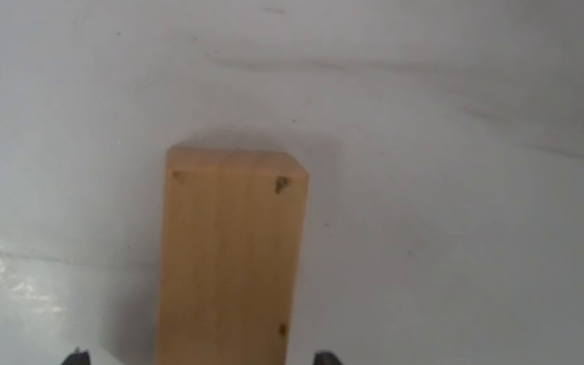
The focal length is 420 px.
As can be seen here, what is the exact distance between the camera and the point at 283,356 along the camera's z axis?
92mm

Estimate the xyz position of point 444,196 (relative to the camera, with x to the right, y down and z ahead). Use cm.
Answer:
(3.6, 0.2, 11.5)

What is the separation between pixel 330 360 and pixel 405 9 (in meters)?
0.073

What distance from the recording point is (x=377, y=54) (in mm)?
99

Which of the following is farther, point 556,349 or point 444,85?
point 556,349

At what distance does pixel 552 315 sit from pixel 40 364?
0.136 metres

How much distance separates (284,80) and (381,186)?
35 mm

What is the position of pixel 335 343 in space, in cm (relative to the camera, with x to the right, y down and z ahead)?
(1.0, 3.9, 12.0)

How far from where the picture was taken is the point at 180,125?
90 mm

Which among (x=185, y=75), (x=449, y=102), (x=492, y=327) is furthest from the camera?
(x=492, y=327)

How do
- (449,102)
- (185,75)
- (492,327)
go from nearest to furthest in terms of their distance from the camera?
(185,75) < (449,102) < (492,327)

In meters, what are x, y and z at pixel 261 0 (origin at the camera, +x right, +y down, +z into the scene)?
(-0.007, -0.036, 0.087)

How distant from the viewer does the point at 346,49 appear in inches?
3.79

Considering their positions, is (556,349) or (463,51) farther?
(556,349)

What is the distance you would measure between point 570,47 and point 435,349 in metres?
0.078

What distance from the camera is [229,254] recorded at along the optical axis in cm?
8.3

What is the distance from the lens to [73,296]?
0.314 ft

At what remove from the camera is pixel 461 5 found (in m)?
0.102

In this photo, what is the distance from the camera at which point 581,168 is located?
0.404 ft

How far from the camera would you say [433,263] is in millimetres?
120

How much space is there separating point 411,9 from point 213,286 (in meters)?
0.071

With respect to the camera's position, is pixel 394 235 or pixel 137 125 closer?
pixel 137 125

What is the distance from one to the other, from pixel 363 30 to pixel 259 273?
0.054 meters
